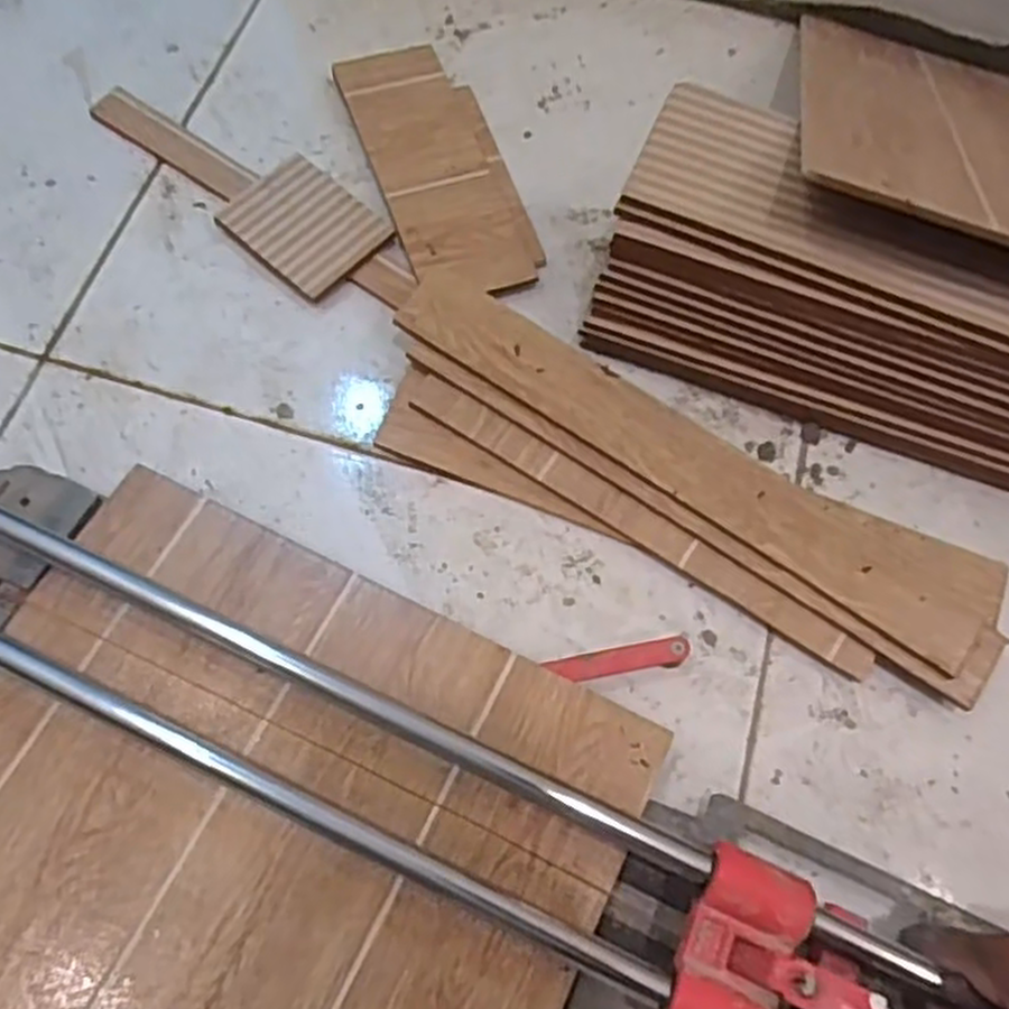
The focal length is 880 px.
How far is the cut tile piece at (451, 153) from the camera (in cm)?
64.6
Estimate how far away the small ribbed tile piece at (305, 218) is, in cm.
61.5
